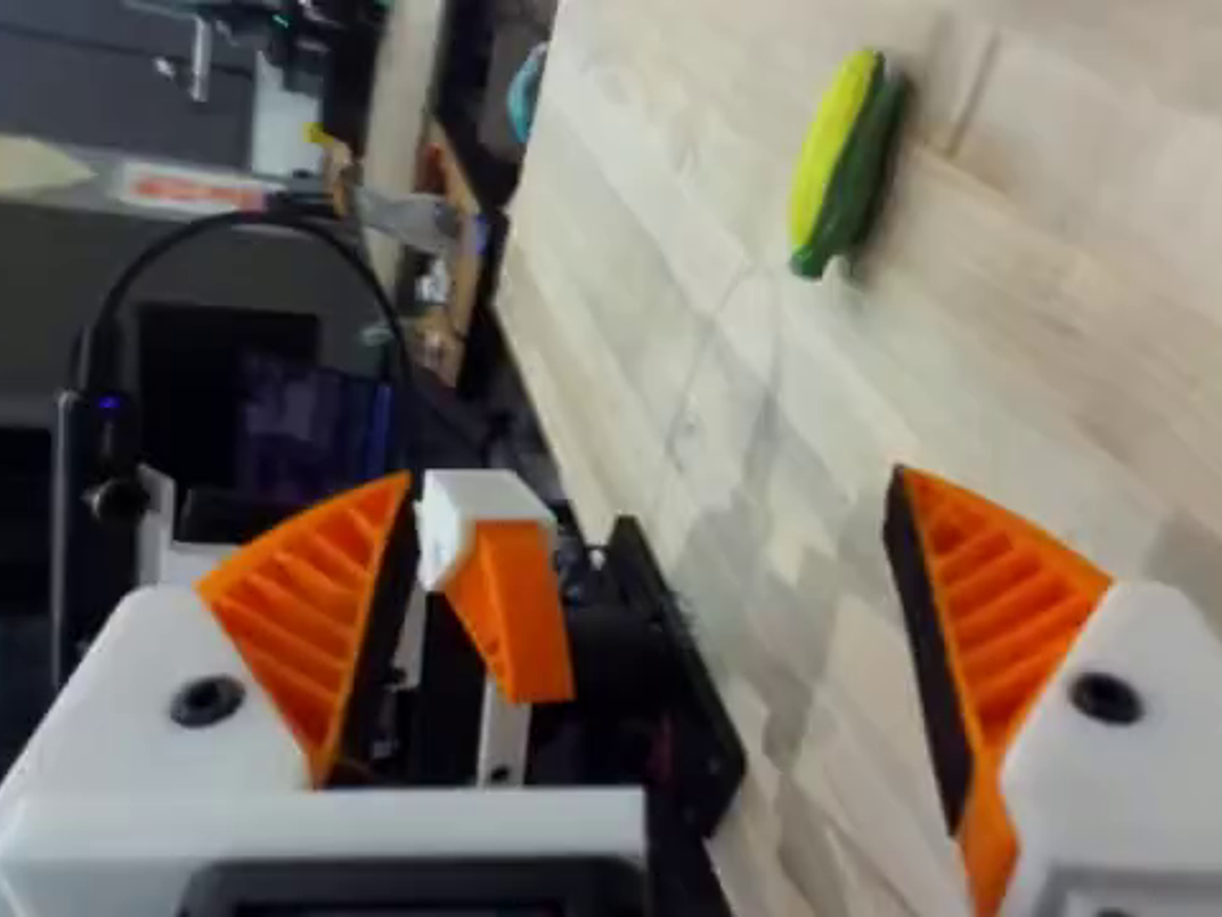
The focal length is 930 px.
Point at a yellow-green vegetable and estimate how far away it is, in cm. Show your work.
Location: (843, 154)
Endpoints: (803, 152), (888, 179)
Span in the image = sqrt((888 - 803)^2 + (179 - 152)^2) = 89 px
True span ≈ 3.8 cm
Distance = focal length * true span / span in the image = 930 * 3.8 / 89 = 39.7 cm
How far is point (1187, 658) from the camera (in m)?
0.10
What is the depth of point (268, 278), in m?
3.20
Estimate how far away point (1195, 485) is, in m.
0.26
